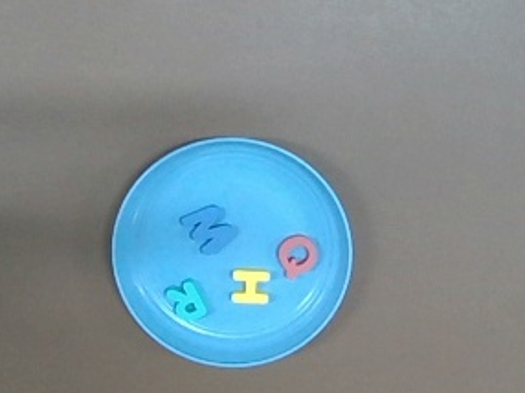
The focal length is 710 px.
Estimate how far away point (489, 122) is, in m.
0.587
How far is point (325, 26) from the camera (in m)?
0.572
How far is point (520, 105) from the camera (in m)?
0.584
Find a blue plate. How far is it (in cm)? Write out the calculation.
Position in the image: (234, 245)
Opposite edges: (112, 252), (351, 252)
Apparent size = 351 - 112 = 239 px
Actual size: about 19.6 cm
Depth = focal length * actual size / apparent size = 710 * 19.6 / 239 = 58.2 cm
